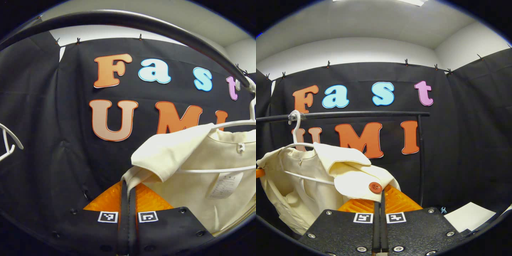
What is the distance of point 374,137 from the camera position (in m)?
0.958

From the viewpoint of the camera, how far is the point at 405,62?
1176mm

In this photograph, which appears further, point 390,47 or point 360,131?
point 390,47

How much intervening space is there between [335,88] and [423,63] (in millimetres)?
1258

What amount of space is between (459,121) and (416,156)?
2.421 ft

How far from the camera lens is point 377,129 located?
96.8 cm

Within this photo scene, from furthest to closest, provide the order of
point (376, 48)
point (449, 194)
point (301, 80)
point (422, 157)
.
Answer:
point (376, 48)
point (449, 194)
point (301, 80)
point (422, 157)

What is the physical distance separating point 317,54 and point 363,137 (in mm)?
1391

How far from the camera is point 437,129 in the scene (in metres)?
1.100

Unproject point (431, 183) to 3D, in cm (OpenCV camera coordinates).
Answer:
(52.7, 67.9, 102.6)

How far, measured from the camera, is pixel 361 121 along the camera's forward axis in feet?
3.115

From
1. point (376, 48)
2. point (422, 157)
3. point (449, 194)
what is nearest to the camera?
point (422, 157)

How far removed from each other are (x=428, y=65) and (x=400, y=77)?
0.634 meters

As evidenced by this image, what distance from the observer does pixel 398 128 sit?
3.314 feet

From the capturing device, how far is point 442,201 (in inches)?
40.46

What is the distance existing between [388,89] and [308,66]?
1.038 m

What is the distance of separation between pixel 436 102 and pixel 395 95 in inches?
18.89

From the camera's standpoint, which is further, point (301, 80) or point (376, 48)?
point (376, 48)

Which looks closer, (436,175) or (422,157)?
(422,157)

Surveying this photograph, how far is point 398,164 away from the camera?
0.981 m

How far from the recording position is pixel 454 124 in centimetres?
114.8

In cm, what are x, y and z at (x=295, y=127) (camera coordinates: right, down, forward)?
(-22.2, -0.2, 22.3)

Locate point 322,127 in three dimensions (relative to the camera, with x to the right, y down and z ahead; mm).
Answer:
(-535, -8, 881)
